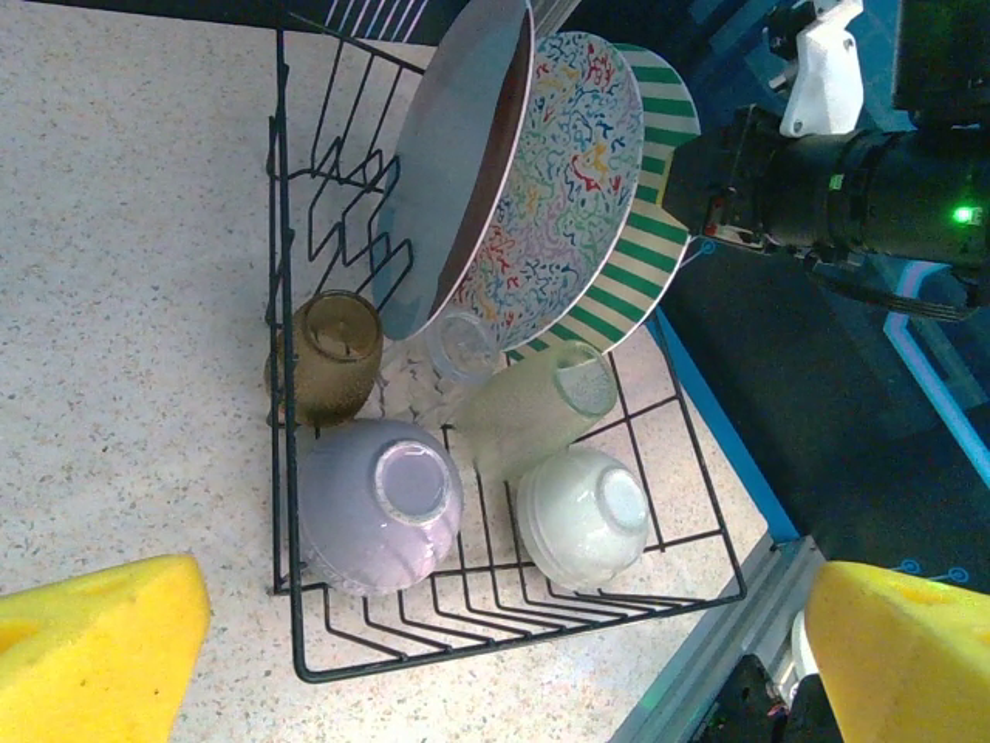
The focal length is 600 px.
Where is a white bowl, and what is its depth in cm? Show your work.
Pixel: (587, 516)
Edges: (544, 460), (620, 573)
Apparent span = sqrt((620 - 544)^2 + (573 - 460)^2) = 136 px
True span: about 10.1 cm
Depth = focal length * true span / apparent span = 600 * 10.1 / 136 = 44.6 cm
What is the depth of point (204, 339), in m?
0.415
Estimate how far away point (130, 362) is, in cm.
38.1
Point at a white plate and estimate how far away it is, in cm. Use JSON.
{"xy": [466, 155], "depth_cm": 39.0}
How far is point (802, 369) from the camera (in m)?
0.691
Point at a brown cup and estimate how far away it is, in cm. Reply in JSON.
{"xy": [337, 349], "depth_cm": 35.4}
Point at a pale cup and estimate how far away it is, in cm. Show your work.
Pixel: (534, 409)
Edges: (510, 366), (562, 448)
Apparent span = sqrt((562 - 510)^2 + (448 - 366)^2) = 97 px
True span: about 7.1 cm
Depth = focal length * true span / apparent span = 600 * 7.1 / 97 = 43.9 cm
